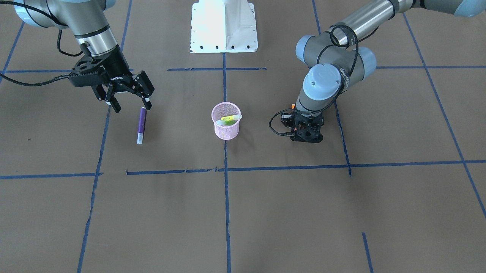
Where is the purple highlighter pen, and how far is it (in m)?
(142, 120), 0.881 m
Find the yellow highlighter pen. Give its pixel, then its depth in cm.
(228, 118), 84.2 cm
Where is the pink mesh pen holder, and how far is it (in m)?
(221, 110), 0.857 m
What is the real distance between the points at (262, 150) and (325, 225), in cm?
29.8
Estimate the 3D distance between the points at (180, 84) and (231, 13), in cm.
31.7
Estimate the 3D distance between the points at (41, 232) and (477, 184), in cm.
133.7
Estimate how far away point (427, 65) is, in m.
1.05
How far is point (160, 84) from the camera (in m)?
0.96
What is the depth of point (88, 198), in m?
0.78
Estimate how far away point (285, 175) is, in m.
0.84
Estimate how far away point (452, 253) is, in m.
0.76
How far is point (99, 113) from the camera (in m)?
0.89
